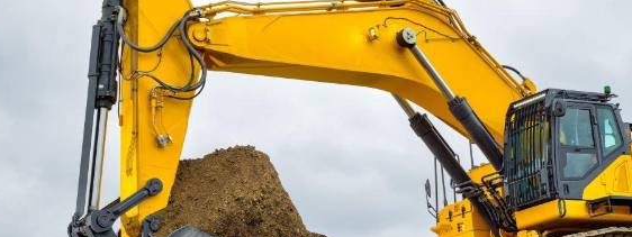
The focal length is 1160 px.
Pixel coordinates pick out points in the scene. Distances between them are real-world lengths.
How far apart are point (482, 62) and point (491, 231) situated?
6.76ft

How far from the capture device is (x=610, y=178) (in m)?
13.0

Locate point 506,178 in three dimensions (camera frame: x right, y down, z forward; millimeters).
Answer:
(2240, 699, 13552)

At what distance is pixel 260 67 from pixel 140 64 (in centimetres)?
153

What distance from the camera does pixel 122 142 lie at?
1013 centimetres

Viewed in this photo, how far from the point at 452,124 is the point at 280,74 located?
2722 mm

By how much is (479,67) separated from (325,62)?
2.49 m

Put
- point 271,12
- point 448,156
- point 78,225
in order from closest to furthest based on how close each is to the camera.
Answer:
1. point 78,225
2. point 271,12
3. point 448,156

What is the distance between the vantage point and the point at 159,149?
400 inches

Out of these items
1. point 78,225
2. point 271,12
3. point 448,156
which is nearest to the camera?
point 78,225

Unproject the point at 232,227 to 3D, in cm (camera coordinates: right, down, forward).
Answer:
(-70, 91, 981)

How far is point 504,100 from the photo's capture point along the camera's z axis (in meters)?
13.9

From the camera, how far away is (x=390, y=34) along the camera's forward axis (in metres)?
12.8

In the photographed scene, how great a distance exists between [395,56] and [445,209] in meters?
2.72

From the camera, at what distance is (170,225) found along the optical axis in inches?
387

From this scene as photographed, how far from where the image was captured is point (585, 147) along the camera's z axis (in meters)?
13.0

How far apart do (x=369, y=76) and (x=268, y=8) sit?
1.61m

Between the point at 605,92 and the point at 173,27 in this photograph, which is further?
the point at 605,92

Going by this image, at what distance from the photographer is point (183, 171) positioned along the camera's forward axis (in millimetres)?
10365

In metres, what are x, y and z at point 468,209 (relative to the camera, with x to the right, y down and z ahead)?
(1.87, 1.12, 14.20)

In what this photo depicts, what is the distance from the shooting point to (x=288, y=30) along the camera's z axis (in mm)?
11761

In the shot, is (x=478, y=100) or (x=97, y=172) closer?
(x=97, y=172)

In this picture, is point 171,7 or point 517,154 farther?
point 517,154
